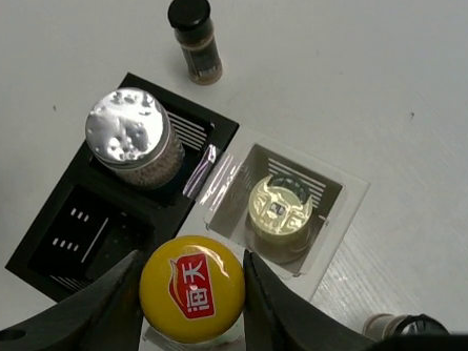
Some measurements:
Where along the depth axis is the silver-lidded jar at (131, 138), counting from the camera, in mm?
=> 281 mm from the camera.
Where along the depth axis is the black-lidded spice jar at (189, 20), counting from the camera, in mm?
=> 378 mm from the camera.
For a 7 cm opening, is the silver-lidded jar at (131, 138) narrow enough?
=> yes
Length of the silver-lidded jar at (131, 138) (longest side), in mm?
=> It's 79 mm long.
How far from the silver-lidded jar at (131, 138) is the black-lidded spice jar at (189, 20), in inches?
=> ~6.4 in
